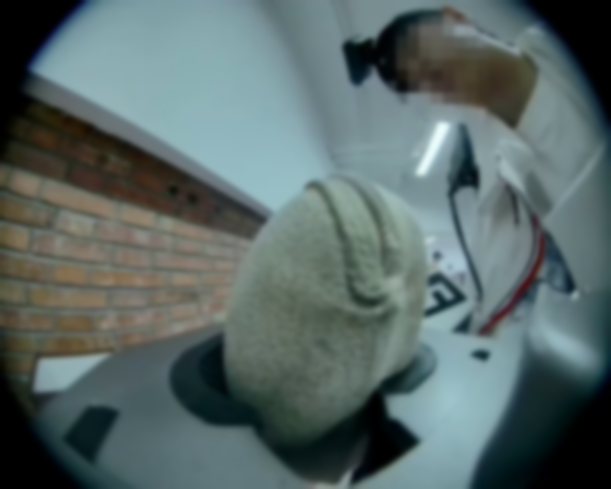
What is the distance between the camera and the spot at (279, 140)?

Approx. 66.2 cm

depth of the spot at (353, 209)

Approx. 6.3 cm

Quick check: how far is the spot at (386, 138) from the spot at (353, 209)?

Approx. 216.2 cm

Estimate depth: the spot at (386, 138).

Approx. 142.2 cm

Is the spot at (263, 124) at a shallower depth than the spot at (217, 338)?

No

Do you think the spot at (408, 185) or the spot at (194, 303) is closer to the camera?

The spot at (194, 303)

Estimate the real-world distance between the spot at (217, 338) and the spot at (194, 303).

Approx. 54.1 cm

